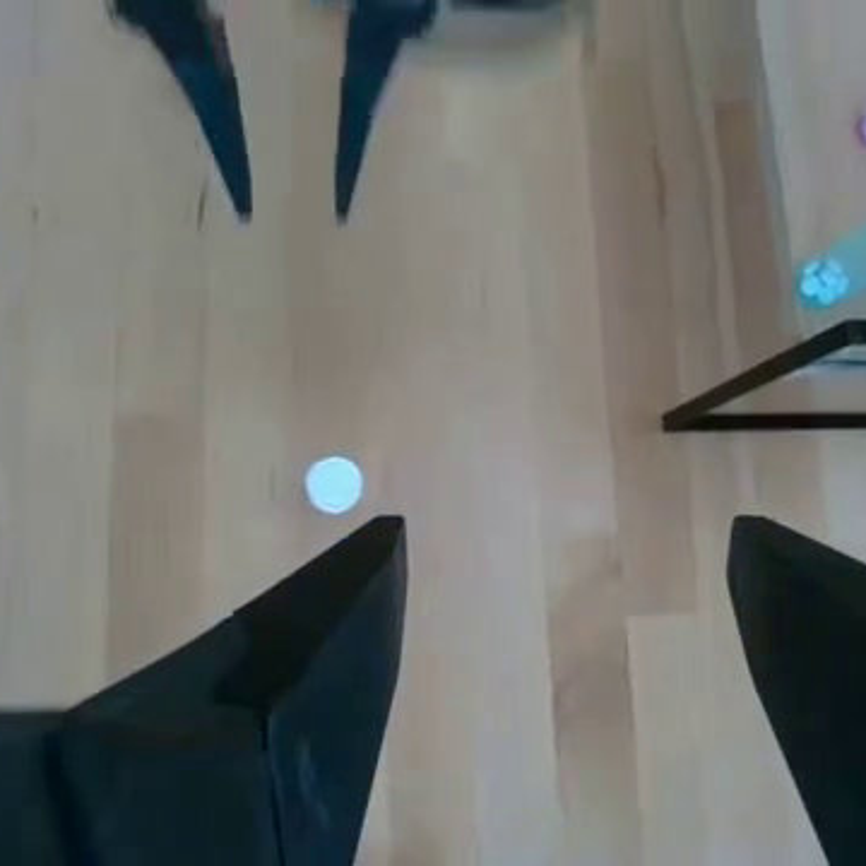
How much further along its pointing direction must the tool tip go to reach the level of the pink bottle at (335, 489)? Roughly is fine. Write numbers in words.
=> two hundred forty-eight millimetres
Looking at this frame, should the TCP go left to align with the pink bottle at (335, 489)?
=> yes
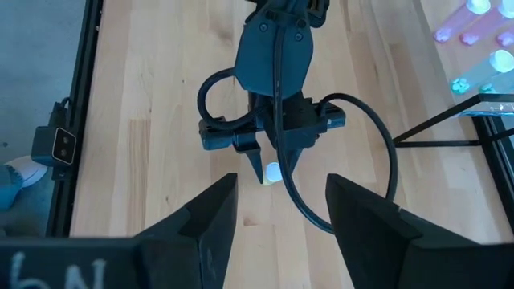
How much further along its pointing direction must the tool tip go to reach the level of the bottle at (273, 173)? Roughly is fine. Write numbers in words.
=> two hundred twenty-seven millimetres
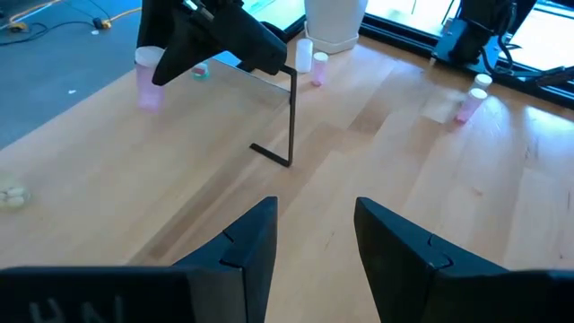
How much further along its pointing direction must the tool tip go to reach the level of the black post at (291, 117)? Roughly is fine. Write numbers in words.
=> two hundred eighty millimetres
